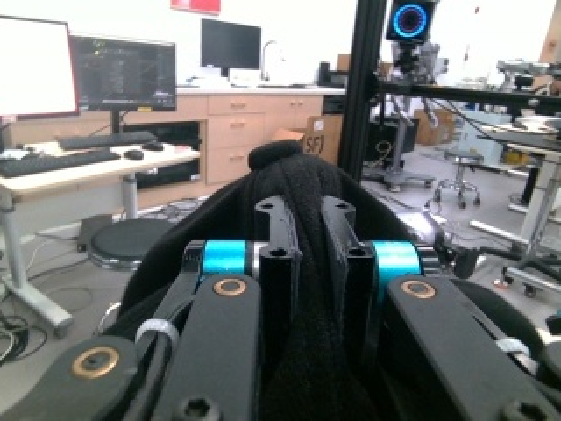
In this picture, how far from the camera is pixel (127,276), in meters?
1.857

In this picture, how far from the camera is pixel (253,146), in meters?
3.264

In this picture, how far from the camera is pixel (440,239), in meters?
2.138

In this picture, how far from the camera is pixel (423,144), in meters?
4.869

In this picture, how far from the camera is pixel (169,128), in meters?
2.705

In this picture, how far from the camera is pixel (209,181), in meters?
3.082

